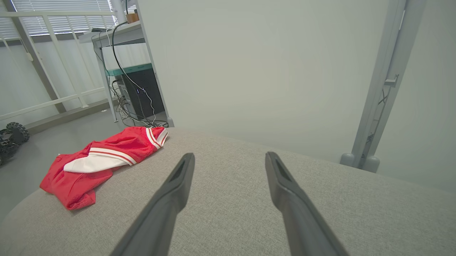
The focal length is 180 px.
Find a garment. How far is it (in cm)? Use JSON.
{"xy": [81, 169], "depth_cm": 37.4}
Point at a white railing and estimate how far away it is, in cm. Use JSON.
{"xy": [40, 106], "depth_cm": 193.9}
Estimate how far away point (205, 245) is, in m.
0.231
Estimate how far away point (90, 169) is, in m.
0.377
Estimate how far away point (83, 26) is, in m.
2.079
